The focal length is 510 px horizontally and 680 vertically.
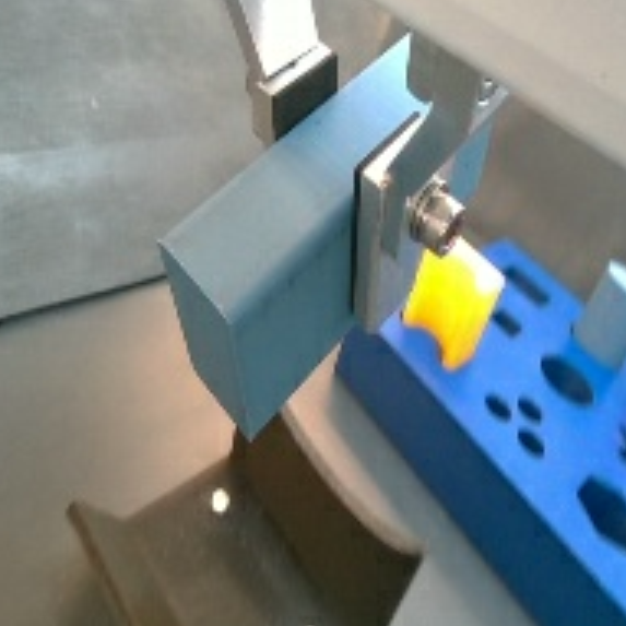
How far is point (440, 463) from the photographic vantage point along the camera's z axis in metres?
0.333

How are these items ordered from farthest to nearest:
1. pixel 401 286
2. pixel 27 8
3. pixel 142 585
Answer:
1. pixel 27 8
2. pixel 142 585
3. pixel 401 286

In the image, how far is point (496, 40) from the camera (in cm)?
7.2

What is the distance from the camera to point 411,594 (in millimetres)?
288

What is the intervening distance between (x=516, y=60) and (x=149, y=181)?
37.3cm

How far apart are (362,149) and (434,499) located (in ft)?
0.801

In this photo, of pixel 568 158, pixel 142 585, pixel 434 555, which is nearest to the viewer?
pixel 142 585

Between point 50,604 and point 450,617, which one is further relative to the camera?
point 450,617

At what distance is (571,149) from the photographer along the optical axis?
0.556 m

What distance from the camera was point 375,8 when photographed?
0.619 m

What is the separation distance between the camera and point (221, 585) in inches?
9.98

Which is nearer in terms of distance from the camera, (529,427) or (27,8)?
(529,427)

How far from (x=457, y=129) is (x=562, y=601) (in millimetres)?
254

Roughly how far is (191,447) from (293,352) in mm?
192

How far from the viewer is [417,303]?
366 mm

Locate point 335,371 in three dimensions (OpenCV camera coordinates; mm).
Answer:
(18, 34, 392)

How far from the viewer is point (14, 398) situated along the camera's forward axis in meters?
0.298

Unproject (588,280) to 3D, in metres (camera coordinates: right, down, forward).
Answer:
(0.296, -0.026, 0.548)

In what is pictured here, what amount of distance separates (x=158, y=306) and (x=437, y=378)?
0.207m

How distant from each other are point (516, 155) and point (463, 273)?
30.5 centimetres

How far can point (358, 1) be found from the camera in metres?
0.600

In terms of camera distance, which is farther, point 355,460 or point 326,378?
point 326,378

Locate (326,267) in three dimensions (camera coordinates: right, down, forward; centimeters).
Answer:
(0.3, -0.9, 13.5)
